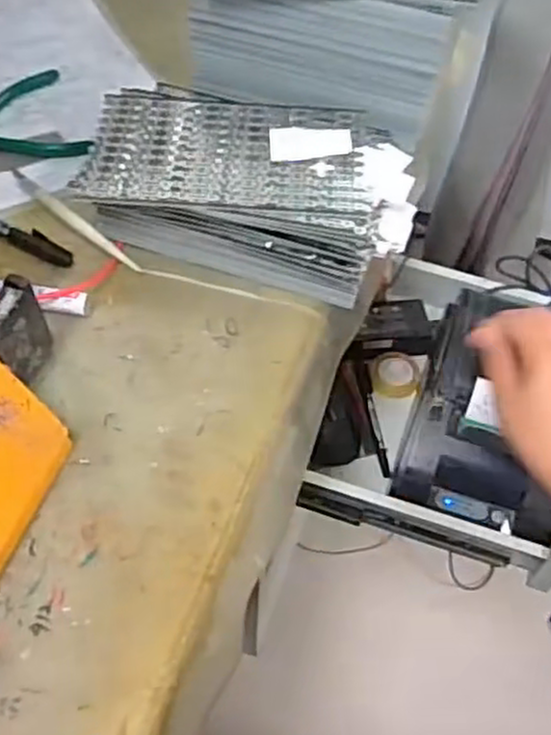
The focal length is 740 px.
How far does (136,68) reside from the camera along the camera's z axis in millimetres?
678

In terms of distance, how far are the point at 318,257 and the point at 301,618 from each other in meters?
0.787

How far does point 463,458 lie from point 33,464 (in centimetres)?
35.6

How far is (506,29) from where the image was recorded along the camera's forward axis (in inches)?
40.64

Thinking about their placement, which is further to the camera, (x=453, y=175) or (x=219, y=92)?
(x=453, y=175)

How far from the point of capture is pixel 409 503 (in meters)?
0.627

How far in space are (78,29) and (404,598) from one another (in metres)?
0.890

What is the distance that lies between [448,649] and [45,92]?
0.938 metres

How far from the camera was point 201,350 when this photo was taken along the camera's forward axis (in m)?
0.495

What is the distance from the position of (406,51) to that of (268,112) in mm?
107

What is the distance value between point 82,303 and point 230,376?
113 mm

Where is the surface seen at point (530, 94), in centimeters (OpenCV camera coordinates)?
(35.9, -38.1, 105.7)

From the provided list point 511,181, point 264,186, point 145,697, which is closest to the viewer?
point 145,697

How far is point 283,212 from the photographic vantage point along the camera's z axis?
1.635 feet

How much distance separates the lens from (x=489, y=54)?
1071 millimetres

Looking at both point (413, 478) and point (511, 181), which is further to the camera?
point (511, 181)

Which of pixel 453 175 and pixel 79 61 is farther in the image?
pixel 453 175

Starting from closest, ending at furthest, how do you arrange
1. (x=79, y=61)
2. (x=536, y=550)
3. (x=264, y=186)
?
1. (x=264, y=186)
2. (x=536, y=550)
3. (x=79, y=61)

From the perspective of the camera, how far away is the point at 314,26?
0.556 metres

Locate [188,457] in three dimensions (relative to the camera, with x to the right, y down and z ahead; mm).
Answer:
(-52, 55, 443)

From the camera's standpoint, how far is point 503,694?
3.512 ft

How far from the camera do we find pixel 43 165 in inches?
23.44

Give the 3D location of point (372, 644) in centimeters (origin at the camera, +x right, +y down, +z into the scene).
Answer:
(15.3, 43.9, 112.7)
